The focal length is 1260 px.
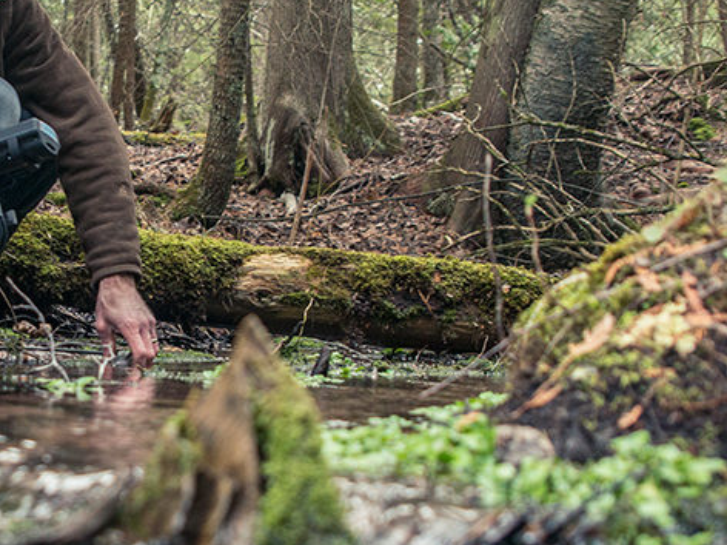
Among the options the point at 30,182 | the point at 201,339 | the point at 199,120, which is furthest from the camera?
the point at 199,120

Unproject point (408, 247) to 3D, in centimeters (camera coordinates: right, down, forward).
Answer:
(27, -17, 876)

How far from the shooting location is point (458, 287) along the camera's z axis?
6206mm

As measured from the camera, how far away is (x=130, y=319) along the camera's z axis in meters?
4.92

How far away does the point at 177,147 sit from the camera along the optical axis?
39.7 feet

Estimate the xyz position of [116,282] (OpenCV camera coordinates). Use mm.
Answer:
(-983, 39, 4919)

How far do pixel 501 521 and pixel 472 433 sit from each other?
0.77 m

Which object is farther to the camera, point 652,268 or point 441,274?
point 441,274

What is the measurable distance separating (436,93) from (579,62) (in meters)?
9.57

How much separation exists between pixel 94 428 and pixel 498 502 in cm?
114

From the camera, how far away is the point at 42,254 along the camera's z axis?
555 centimetres

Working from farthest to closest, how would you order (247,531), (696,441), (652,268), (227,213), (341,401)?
(227,213)
(341,401)
(652,268)
(696,441)
(247,531)

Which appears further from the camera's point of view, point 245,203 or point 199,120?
point 199,120

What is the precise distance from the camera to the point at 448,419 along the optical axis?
11.2 ft

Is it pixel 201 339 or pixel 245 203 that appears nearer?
pixel 201 339

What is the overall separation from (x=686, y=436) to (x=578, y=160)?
5.54 m

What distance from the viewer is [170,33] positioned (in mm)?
17064

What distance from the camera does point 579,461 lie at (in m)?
2.80

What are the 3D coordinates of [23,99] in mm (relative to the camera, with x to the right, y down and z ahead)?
(-1472, -759, 5310)

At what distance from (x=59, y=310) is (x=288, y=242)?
298 centimetres

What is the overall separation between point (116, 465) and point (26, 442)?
0.35m

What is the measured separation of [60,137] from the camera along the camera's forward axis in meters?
5.08

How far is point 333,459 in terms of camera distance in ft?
9.32
